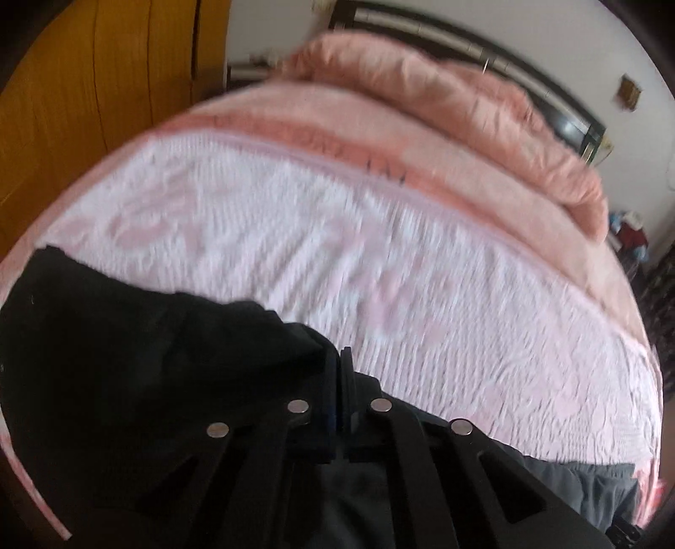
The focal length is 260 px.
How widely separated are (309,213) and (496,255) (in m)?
0.251

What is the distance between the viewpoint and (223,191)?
0.888 ft

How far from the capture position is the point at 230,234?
23.3 cm

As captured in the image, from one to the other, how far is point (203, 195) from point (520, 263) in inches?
17.07

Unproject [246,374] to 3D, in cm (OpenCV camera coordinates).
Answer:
(-5.7, 5.6, 15.1)

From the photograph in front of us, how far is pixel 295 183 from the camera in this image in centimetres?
30.2

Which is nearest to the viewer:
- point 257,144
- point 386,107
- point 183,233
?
point 183,233

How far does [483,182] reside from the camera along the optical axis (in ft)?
1.566

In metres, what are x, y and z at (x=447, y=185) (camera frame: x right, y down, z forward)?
(0.194, -0.177, 0.402)

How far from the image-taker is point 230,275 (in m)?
0.208

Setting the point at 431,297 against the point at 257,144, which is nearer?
the point at 431,297

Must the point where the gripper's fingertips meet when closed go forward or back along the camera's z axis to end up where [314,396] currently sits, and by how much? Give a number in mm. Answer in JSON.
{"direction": "back", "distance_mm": 46}

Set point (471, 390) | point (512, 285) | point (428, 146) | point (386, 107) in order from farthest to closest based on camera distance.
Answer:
point (386, 107) > point (428, 146) > point (512, 285) > point (471, 390)

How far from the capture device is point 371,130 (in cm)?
49.7

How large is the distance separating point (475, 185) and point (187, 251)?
20.37 inches

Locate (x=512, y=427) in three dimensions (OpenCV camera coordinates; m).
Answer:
(0.161, 0.129, 0.172)

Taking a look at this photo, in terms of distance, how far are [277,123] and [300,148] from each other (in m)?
0.136

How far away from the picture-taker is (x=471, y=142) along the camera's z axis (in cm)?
58.4

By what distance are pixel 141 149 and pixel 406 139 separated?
558 mm

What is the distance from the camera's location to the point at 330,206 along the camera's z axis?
28.9cm

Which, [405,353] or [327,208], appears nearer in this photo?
[405,353]

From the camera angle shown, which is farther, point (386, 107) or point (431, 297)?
point (386, 107)

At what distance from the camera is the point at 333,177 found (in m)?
0.327

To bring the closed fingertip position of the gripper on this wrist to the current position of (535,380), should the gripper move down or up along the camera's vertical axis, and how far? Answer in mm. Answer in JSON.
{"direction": "down", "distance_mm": 65}

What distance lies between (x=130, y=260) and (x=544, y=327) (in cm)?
47.7

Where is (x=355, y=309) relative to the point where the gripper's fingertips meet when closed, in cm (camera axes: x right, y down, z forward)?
(1.5, -1.6, 8.4)

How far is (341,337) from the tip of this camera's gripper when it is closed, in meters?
0.066
